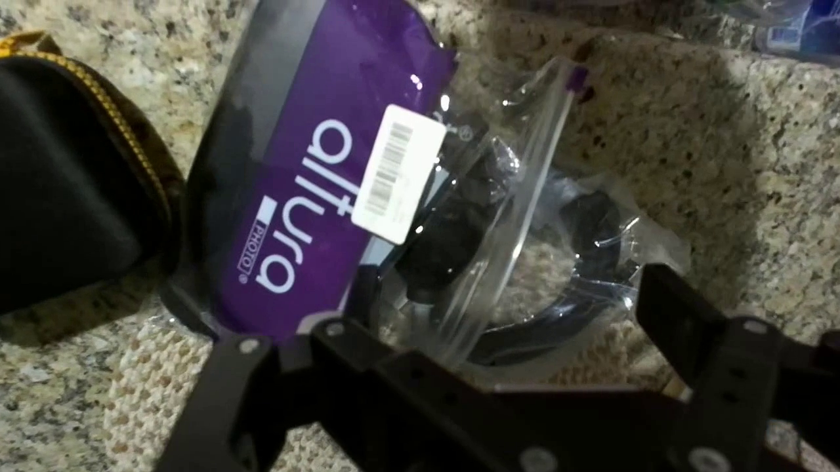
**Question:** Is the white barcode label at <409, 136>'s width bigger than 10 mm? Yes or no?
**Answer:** Yes

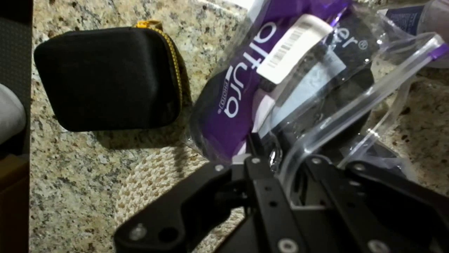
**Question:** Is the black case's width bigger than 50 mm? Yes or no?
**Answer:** Yes

